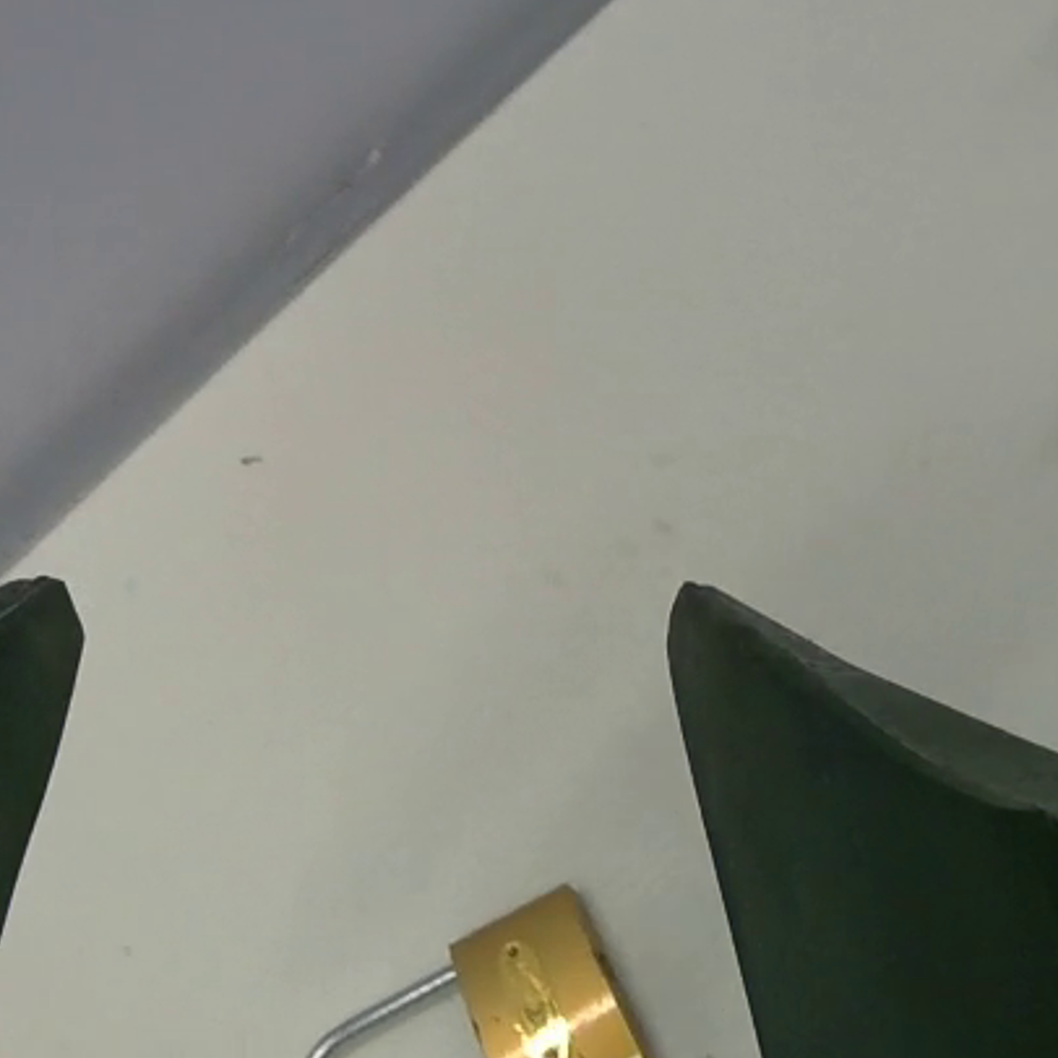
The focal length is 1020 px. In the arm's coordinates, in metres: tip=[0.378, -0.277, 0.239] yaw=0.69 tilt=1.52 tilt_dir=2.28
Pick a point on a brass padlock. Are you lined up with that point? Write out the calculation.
Brass padlock: at (530, 973)
Going straight down, the gripper lands at: (695, 925)
Offset right in the image ≈ -0.049 m
Offset up in the image ≈ -0.013 m
Image right, in the arm's axes = (cos(yaw), sin(yaw)) = (cos(0.69), sin(0.69)) = (0.771, 0.637)
Image up, in the arm's axes = (-sin(yaw), cos(yaw)) = (-0.637, 0.771)
Move = offset right · image right + offset up · image up = -0.049 · (0.771, 0.637) + (-0.013) · (-0.637, 0.771) = (-0.029, -0.041) m
Target = tip + move = (0.378, -0.277) + (-0.029, -0.041) = (0.349, -0.318) m
Distance to move = √((-0.029)² + (-0.041)²) = 0.050 m
Lined up (within 0.02 m)? 0.050 ≥ 0.02, so no
